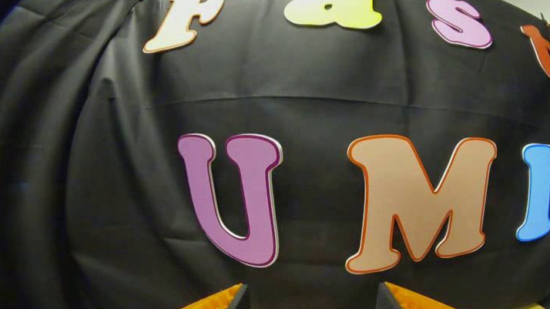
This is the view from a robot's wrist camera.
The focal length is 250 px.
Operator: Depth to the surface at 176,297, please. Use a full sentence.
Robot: The range from the camera to the surface at 176,297 is 0.542 meters.
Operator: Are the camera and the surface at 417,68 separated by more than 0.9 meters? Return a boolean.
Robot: False
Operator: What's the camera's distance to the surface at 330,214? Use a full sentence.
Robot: Looking through the camera, the surface at 330,214 is about 0.485 meters away.
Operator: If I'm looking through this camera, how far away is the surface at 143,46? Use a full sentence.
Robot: The distance from the camera to the surface at 143,46 is 0.729 meters.
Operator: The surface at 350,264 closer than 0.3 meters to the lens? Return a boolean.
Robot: False
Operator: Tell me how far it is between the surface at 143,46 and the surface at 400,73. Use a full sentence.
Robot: In the real scene, the surface at 143,46 and the surface at 400,73 are separated by 0.841 meters, point to point.
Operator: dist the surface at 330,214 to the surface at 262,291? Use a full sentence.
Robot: The distance of the surface at 330,214 from the surface at 262,291 is about 0.277 meters.
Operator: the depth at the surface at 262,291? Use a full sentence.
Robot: The camera's distance to the surface at 262,291 comes out to 0.507 meters.
